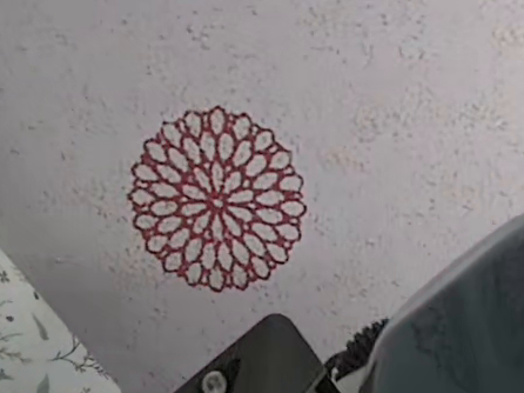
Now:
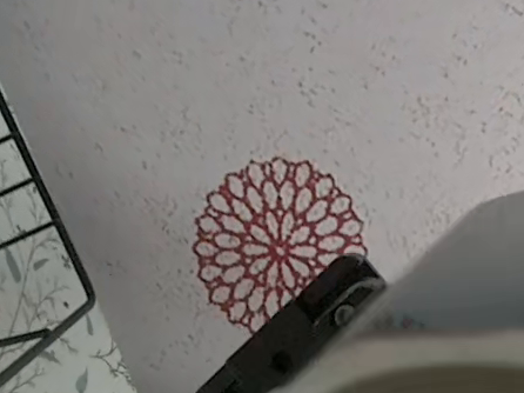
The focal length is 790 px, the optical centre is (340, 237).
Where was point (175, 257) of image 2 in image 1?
[119, 237]
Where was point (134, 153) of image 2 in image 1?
[50, 149]
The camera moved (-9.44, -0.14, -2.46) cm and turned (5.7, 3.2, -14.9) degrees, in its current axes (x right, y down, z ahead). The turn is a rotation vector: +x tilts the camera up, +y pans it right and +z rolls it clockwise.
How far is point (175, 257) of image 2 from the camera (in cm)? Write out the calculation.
In image 1: (119, 237)
Lens distortion: small
Without the rotation = (119, 237) rotated by (-5.7, -3.2, 14.9) degrees = (68, 252)
Shift in x = 68 − 175 = -107 px
Pixels from centre = 68 − 340 = -272 px
Depth = (focal length × move right − pixels from centre × move ahead) ÷ shift = (790 × (-9.44) − (-272) × (-2.46)) ÷ (-107) = (-7457.6 − 669.12) ÷ (-107) = -8126.72 ÷ (-107) = 76.0 cm
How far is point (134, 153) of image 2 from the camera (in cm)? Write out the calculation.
In image 1: (50, 149)
Lens distortion: small, but non-square pixels can throw off triangulation
Estimated depth ≈ 75.5 cm
